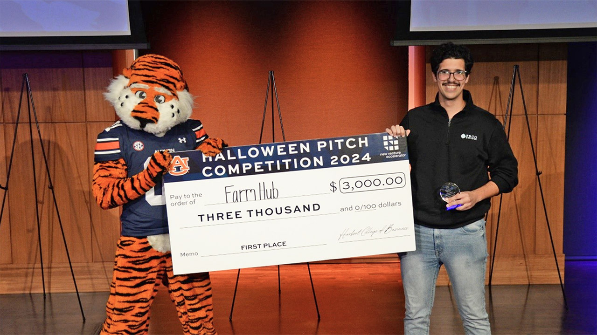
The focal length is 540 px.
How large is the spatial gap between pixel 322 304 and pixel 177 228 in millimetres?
1786

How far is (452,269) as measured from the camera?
2.31 m

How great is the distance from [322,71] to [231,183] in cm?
272

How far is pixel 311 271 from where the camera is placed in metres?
4.75

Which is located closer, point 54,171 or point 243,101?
point 54,171

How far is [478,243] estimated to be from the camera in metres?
2.30

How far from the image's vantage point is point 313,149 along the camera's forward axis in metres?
2.48

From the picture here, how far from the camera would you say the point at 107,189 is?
231cm

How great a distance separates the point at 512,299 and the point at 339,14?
279cm

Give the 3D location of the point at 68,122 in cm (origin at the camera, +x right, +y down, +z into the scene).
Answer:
(-176, -34, 416)

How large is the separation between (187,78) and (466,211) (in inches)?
130

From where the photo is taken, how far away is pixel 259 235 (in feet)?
8.12

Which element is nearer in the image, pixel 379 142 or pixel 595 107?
pixel 379 142

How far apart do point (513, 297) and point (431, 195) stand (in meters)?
2.11

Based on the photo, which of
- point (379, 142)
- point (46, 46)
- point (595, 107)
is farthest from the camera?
point (595, 107)

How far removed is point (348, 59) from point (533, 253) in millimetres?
2271

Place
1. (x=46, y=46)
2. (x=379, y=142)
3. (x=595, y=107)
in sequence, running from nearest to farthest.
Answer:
(x=379, y=142)
(x=46, y=46)
(x=595, y=107)

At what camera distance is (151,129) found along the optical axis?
236 centimetres

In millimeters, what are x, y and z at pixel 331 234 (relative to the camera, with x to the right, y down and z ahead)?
(154, 308, 2512)

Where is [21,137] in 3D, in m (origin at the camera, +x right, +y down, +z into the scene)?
(-2.12, -0.23, 4.15)

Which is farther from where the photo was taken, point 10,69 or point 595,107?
point 595,107

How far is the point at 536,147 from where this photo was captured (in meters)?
4.26

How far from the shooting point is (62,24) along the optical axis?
12.6 ft
